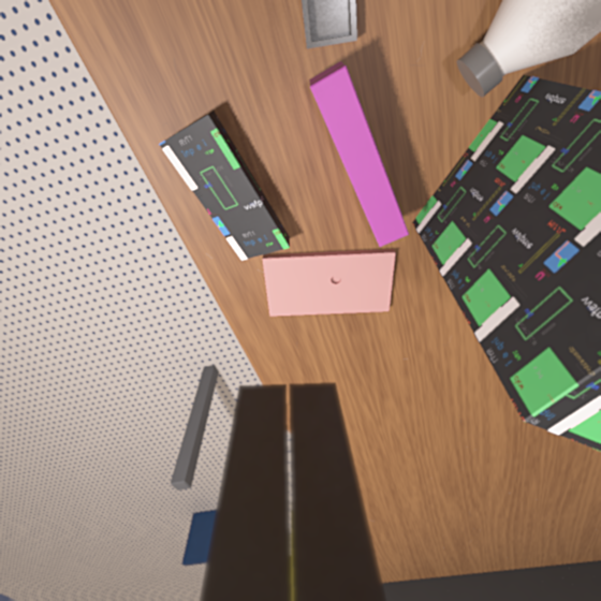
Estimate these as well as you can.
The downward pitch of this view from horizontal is 54 deg.
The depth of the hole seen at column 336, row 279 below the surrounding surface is 0.4 centimeters.
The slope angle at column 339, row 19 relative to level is 0 deg.
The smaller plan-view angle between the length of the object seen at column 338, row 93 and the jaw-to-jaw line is 63 deg.
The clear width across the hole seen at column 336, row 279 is 1.1 centimeters.
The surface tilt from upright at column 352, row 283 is 90 deg.
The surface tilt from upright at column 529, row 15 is 49 deg.
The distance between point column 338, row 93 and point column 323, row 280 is 17.4 centimeters.
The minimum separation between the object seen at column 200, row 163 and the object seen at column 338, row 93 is 7.4 centimeters.
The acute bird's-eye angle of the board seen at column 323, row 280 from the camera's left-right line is 3 deg.
